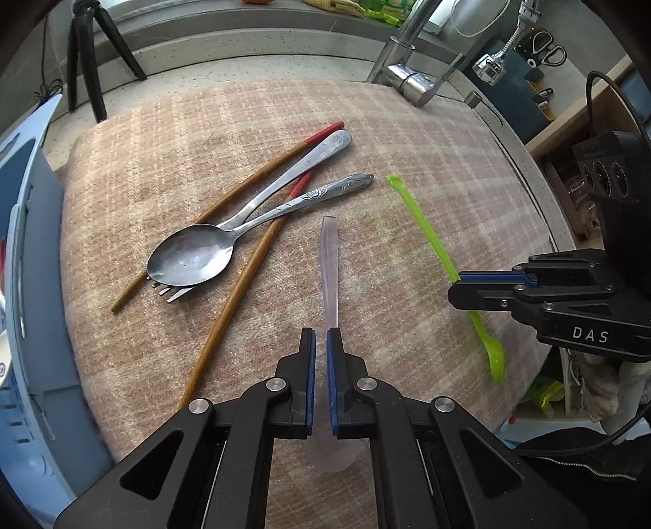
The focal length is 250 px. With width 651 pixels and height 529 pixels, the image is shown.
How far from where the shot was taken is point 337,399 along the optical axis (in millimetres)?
74

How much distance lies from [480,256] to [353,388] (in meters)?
0.187

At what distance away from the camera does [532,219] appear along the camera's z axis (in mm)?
258

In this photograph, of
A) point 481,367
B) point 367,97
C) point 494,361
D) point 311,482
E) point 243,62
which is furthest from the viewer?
point 243,62

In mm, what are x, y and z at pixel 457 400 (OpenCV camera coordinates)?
(104, 100, 152)

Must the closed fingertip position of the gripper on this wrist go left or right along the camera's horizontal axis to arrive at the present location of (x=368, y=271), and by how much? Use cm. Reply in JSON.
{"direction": "right", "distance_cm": 3.1}

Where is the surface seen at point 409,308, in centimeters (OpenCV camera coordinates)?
(6.0, 2.5, 16.1)

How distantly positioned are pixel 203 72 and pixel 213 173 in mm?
233

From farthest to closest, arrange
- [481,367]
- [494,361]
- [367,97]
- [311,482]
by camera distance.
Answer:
[367,97], [481,367], [494,361], [311,482]

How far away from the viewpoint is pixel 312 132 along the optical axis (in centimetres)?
18.1

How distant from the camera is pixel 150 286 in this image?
118 millimetres

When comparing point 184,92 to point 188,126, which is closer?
point 188,126

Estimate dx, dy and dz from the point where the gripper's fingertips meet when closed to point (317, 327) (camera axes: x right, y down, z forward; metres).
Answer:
(-0.001, -0.002, 0.010)

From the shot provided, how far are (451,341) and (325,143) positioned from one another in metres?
0.175

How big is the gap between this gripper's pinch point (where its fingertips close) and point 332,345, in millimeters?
29

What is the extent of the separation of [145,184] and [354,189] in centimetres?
14.8

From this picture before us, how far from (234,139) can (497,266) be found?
0.257 metres

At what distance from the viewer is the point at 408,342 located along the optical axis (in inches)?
6.05

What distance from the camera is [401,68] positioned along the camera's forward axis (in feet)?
0.734

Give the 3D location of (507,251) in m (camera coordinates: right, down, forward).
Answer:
(0.198, -0.020, 0.211)

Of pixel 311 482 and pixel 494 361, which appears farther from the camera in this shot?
pixel 494 361

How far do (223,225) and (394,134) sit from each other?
179 millimetres

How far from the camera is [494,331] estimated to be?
178mm

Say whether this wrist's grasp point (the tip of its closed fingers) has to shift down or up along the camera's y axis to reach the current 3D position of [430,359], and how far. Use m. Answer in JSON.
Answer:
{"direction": "down", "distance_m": 0.027}

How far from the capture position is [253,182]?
15.0 cm

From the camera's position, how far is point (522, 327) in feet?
0.635

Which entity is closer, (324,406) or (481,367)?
(324,406)
